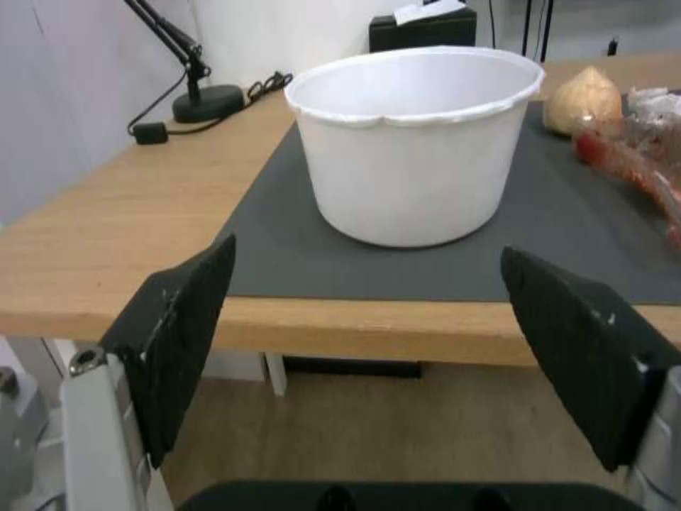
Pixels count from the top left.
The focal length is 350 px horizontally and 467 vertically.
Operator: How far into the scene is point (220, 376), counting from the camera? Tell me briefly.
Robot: Around 125.8 cm.
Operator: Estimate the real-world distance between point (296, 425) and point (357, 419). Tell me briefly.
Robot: About 19.2 cm, straight-line.
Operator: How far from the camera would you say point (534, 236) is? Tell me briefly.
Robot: About 28.6 cm.
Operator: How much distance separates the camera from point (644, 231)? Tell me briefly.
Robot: Maybe 27.2 cm.
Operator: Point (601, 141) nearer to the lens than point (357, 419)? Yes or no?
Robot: yes
